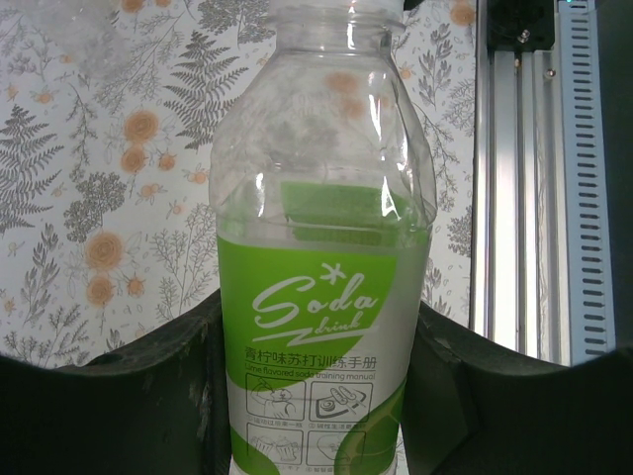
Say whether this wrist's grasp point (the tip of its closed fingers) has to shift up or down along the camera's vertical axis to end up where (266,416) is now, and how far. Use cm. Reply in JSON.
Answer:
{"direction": "down", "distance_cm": 2.6}

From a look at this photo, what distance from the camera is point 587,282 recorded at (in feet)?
1.228

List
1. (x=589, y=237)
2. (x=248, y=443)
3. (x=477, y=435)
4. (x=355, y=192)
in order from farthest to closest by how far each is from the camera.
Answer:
(x=589, y=237) > (x=248, y=443) > (x=355, y=192) > (x=477, y=435)

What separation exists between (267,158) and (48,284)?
42.2 centimetres

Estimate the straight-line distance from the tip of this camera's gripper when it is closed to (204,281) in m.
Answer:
0.272

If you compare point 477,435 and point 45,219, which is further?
point 45,219

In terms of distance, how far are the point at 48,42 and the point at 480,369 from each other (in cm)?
60.8

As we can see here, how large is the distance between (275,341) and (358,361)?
0.020 m

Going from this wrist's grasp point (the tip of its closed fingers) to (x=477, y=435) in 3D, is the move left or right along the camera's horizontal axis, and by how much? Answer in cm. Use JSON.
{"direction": "right", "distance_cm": 2.5}

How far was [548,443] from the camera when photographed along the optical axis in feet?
0.154

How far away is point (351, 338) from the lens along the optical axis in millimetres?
88

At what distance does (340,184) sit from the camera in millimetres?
83

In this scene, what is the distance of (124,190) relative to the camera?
42.5 cm

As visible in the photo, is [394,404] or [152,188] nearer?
[394,404]

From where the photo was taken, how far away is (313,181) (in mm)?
83

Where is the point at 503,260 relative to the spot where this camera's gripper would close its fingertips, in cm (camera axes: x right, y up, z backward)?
(18.8, -0.3, -23.3)

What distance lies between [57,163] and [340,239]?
1.543 feet

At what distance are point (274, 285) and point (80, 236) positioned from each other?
410mm

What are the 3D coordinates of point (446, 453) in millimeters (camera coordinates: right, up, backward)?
(26, -42, -75)

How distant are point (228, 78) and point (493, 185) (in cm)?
31.7

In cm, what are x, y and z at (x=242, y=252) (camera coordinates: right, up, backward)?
(-1.5, -0.3, -8.6)

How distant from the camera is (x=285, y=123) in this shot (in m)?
0.087

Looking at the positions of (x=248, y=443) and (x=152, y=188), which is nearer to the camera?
(x=248, y=443)

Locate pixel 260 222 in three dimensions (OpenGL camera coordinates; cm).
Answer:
(-1.1, 0.3, -8.4)

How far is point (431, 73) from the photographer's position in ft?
1.425

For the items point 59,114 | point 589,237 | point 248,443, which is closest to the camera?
point 248,443

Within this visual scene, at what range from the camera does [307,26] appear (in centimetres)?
8.4
